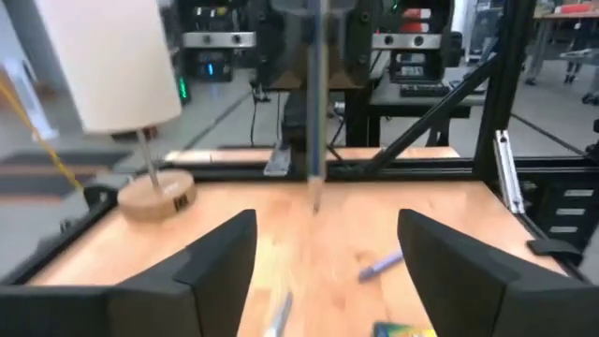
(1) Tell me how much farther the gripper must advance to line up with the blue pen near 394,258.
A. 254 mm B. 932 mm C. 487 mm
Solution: A. 254 mm
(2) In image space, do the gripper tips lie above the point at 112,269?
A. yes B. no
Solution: A. yes
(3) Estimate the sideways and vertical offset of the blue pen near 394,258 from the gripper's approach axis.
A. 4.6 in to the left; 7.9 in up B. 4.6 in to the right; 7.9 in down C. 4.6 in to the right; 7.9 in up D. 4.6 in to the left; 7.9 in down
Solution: B. 4.6 in to the right; 7.9 in down
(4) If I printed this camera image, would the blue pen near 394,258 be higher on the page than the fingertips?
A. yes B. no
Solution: B. no
